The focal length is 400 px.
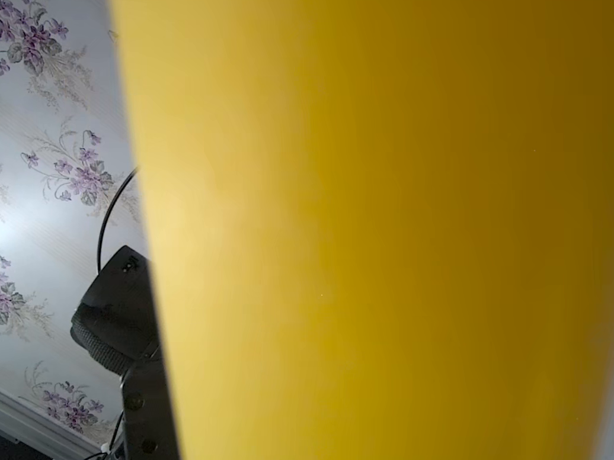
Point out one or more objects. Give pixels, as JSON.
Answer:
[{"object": "paper", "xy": [407, 213]}]

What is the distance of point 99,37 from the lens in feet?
1.99

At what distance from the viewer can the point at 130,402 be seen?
168mm

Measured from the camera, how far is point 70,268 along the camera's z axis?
0.65m

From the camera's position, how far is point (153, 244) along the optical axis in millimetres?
60

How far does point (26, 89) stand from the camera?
1.956 feet

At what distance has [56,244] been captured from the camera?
636 millimetres

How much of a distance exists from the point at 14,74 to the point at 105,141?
0.14 m

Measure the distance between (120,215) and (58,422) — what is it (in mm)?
363

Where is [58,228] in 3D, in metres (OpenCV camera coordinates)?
(-0.395, 0.000, 0.634)

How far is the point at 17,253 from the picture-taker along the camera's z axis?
0.63 m

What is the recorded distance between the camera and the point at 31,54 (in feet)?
1.94

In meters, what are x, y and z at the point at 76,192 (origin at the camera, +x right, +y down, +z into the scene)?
(-0.363, -0.054, 0.631)

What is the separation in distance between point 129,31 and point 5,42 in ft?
2.29
